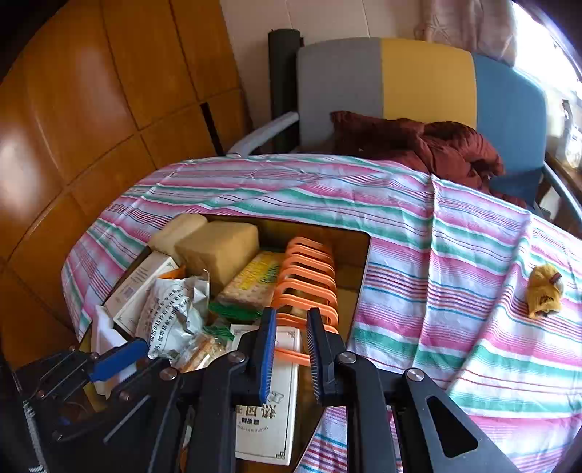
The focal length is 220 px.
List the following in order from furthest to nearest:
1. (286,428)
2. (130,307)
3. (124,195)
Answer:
(124,195), (130,307), (286,428)

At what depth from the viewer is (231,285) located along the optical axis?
197 millimetres

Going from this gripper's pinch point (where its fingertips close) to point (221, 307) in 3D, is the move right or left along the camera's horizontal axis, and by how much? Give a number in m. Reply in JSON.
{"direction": "left", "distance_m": 0.060}

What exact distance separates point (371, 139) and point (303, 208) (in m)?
0.500

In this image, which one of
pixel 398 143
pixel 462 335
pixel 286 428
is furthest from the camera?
pixel 398 143

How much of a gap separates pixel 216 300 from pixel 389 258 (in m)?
0.182

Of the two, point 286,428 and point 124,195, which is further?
point 124,195

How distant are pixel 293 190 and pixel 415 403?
1.097 ft

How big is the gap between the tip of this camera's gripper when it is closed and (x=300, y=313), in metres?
0.022

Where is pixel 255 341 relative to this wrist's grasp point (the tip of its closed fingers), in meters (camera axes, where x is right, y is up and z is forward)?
(-0.016, 0.000, -0.040)

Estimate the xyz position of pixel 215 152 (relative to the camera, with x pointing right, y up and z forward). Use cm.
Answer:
(-41.3, 56.5, 109.3)

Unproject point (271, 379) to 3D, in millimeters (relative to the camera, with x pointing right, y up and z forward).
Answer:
(-11, -74, 119)

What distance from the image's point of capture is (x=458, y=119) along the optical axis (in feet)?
1.700

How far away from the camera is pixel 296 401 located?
109 millimetres

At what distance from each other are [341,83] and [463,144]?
0.543m

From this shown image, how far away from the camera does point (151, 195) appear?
19.78 inches

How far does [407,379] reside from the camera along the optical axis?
6.1 cm

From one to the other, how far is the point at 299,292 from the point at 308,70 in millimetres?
968

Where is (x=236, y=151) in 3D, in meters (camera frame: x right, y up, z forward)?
(-0.168, 0.323, 0.630)

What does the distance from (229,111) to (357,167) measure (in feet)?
3.546

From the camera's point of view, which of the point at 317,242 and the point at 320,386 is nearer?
the point at 320,386

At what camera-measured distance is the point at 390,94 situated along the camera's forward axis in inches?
24.01

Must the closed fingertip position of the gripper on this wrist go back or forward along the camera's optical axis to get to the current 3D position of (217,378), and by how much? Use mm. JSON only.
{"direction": "back", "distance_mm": 65}

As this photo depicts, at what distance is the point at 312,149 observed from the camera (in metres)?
0.929

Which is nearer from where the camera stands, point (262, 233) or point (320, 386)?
point (320, 386)

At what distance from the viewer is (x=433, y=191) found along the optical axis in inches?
11.67

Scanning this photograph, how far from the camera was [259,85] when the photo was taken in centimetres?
104.2
